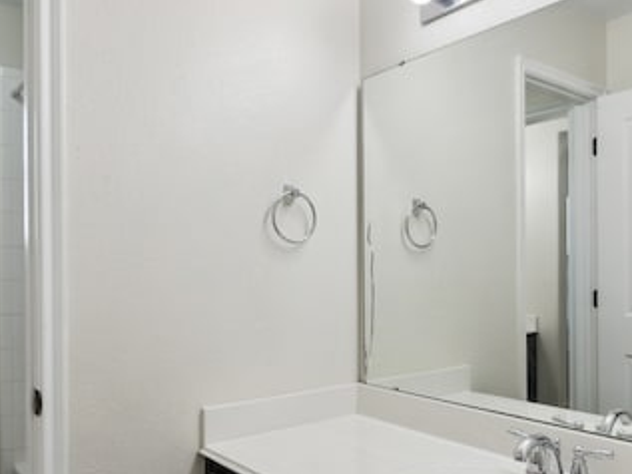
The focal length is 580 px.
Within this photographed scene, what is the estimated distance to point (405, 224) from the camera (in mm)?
1699

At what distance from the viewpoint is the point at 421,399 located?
5.08ft

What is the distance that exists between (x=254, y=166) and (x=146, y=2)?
0.46 m

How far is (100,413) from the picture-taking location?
1.32 metres

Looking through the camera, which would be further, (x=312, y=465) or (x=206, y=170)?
(x=206, y=170)

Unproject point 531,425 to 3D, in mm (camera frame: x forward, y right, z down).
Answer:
(1287, 496, 436)

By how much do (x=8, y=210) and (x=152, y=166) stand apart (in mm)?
1531

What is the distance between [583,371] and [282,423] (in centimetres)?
79

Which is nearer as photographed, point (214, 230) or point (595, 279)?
point (595, 279)

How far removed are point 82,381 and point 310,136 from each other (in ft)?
2.95

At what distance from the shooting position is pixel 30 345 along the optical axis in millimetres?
1328

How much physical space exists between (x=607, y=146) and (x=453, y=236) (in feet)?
1.52

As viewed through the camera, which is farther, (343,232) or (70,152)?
(343,232)

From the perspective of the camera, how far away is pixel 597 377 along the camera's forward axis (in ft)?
4.05

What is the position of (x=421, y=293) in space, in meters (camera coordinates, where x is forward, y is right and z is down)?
(1.67, 0.31, 0.17)

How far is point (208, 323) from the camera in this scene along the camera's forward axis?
1.49 metres

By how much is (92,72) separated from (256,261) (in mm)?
597

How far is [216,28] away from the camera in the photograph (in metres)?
1.56

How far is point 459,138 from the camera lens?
158 centimetres

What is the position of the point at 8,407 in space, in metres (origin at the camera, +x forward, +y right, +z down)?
(2.56, -1.36, 0.76)

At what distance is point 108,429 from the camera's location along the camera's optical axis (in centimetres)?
133
